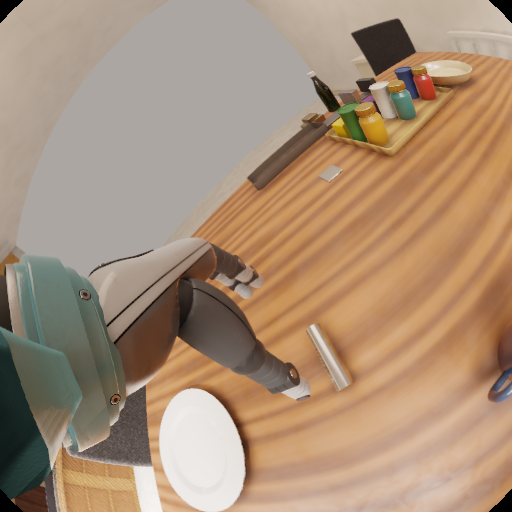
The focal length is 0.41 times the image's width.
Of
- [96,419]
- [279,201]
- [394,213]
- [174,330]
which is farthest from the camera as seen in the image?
[279,201]

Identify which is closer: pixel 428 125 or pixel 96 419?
pixel 96 419

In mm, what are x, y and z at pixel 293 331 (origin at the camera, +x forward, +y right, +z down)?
(312, 59, 120)

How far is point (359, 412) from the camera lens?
0.594 ft

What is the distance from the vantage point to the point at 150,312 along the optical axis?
0.193 feet

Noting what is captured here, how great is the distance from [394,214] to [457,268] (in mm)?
142

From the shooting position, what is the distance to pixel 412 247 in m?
0.244

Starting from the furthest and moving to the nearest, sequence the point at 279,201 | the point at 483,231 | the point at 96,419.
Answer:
1. the point at 279,201
2. the point at 483,231
3. the point at 96,419

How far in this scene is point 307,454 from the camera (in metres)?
0.181

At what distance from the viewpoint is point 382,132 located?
34.7 centimetres

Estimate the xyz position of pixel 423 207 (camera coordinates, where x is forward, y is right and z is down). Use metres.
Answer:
(0.255, 0.271, -0.078)

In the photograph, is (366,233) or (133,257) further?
(366,233)

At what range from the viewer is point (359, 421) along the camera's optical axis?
0.174 metres

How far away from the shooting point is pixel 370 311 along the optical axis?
24.7cm

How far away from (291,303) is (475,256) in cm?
30.2

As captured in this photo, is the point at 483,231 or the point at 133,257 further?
the point at 483,231

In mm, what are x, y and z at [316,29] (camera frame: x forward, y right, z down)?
(1474, 794, -2972)

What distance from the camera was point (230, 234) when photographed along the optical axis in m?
0.615

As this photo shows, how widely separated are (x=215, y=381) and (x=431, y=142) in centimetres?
66.9

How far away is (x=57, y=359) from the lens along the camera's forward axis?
19 mm

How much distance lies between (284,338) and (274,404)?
4.29 inches

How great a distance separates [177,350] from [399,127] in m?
0.812

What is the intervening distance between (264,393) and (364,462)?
18.7 cm
